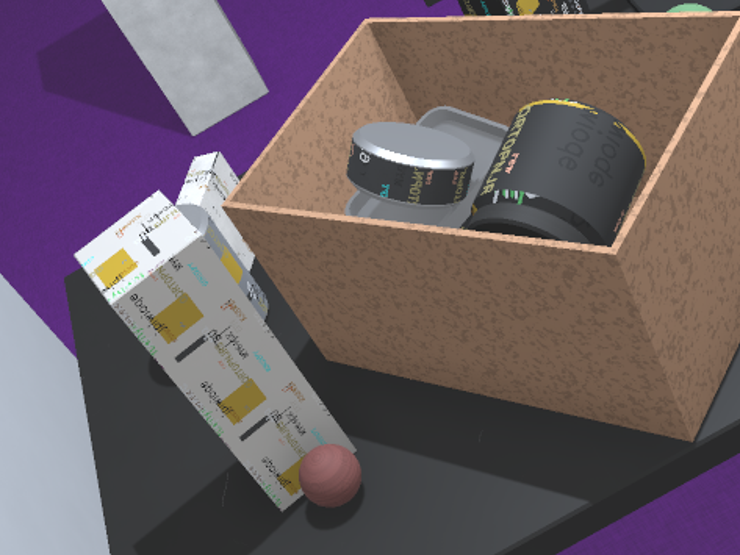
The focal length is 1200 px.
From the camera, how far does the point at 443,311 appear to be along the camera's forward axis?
77.8 centimetres

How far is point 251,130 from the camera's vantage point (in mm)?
2501

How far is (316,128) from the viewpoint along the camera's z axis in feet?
2.894

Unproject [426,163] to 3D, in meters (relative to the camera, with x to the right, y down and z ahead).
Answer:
(0.037, -0.075, 0.789)

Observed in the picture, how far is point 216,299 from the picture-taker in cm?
73.7

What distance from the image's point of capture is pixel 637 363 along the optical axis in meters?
0.706

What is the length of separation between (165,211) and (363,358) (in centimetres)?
21.8

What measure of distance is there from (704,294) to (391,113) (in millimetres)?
317

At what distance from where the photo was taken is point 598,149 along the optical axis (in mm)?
726

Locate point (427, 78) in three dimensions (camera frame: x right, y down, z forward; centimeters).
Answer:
(4.4, -15.2, 92.6)

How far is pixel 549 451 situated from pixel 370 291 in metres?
0.158

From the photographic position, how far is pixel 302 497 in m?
0.844

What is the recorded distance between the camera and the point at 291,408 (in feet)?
2.641

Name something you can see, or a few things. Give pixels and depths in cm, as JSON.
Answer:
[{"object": "jar", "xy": [560, 175], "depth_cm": 71.5}, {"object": "ball", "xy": [329, 476], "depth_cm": 79.7}, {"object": "can", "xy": [410, 164], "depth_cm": 78.7}, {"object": "box", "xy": [211, 343], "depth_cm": 74.9}]
